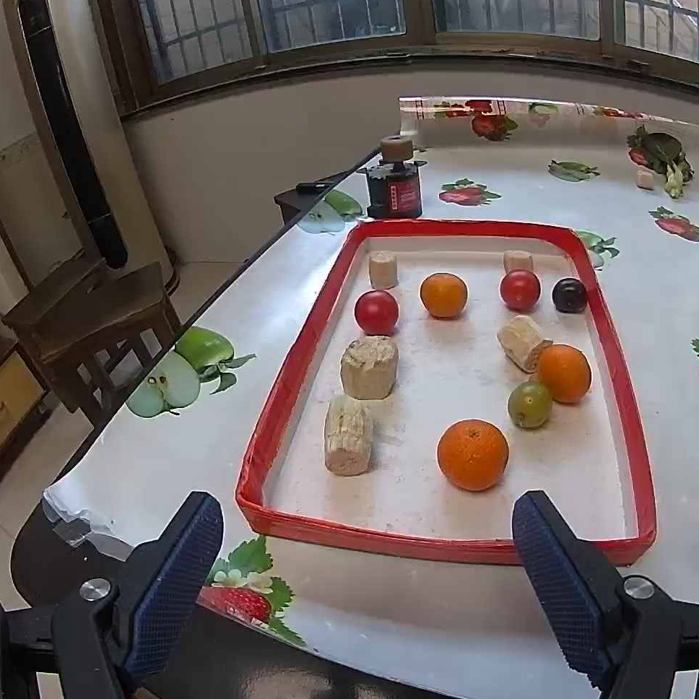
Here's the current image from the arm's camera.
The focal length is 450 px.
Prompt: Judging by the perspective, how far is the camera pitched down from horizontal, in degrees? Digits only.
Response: 40

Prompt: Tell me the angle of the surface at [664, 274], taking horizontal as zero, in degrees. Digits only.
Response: 0

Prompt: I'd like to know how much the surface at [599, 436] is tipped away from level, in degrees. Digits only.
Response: 2

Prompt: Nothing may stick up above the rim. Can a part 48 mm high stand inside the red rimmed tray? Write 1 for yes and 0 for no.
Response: 0

